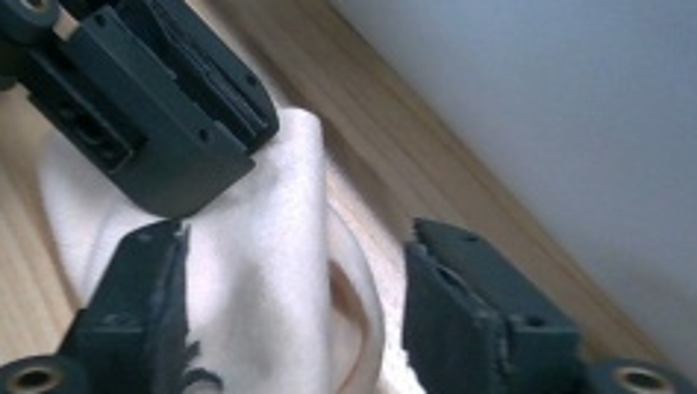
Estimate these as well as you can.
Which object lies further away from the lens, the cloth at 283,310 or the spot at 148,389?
the cloth at 283,310
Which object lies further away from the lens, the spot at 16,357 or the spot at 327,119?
the spot at 327,119
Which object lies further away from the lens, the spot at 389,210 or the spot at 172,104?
the spot at 389,210
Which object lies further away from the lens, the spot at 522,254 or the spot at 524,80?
the spot at 522,254
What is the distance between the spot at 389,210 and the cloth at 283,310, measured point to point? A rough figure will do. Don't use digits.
seven centimetres
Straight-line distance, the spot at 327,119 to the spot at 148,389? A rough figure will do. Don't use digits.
eleven centimetres
